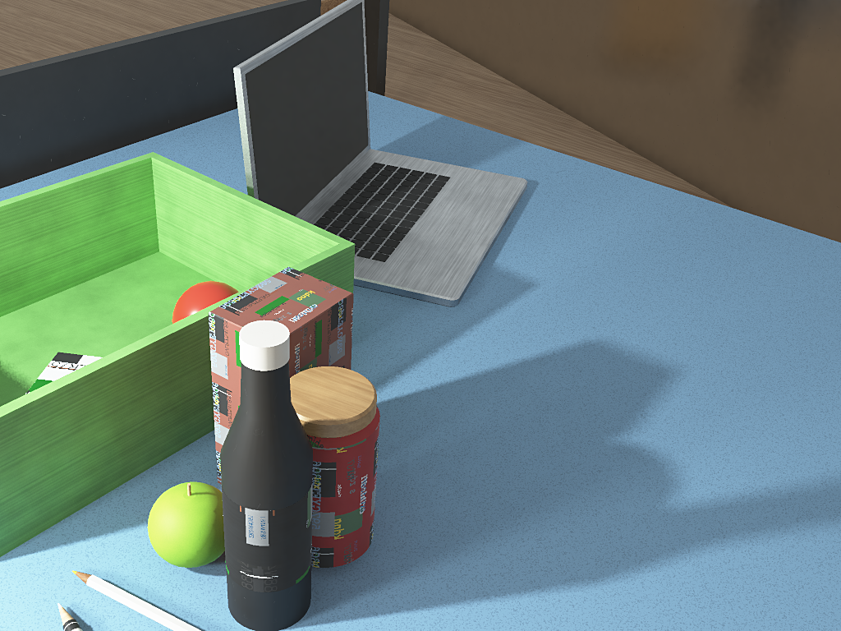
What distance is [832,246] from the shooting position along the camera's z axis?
49.96 inches

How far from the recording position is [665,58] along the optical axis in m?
3.284

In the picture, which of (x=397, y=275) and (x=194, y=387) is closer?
(x=194, y=387)

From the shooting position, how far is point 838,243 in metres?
1.279

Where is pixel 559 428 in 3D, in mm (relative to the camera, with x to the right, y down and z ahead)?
(129, 105, 907)

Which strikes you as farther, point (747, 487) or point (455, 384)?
point (455, 384)

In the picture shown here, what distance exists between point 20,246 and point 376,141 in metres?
0.619

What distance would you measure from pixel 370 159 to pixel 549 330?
0.454 m

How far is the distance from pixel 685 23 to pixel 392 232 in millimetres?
2332

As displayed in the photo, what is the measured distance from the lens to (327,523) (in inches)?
27.99

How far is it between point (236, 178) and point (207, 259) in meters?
0.274

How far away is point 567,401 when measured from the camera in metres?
0.944

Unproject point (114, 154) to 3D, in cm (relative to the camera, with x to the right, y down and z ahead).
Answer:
(-42.6, -22.3, 136.2)

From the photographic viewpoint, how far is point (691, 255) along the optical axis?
122.1 centimetres

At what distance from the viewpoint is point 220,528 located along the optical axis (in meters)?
0.712

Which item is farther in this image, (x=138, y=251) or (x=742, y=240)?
(x=742, y=240)

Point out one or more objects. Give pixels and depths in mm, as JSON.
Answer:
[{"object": "jar", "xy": [339, 459], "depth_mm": 681}]

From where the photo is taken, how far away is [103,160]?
1.344 meters
